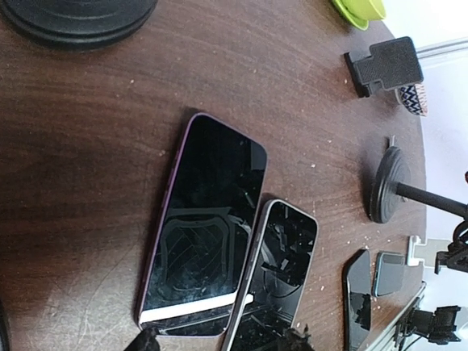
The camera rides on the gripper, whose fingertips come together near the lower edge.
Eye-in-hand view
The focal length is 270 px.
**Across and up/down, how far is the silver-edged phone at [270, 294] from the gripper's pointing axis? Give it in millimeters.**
Go 41 millimeters right and 68 millimeters down.

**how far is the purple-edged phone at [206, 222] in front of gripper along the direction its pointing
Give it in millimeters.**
Around 89 millimeters forward.

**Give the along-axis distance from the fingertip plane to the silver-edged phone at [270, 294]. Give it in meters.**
Estimated 0.097 meters.

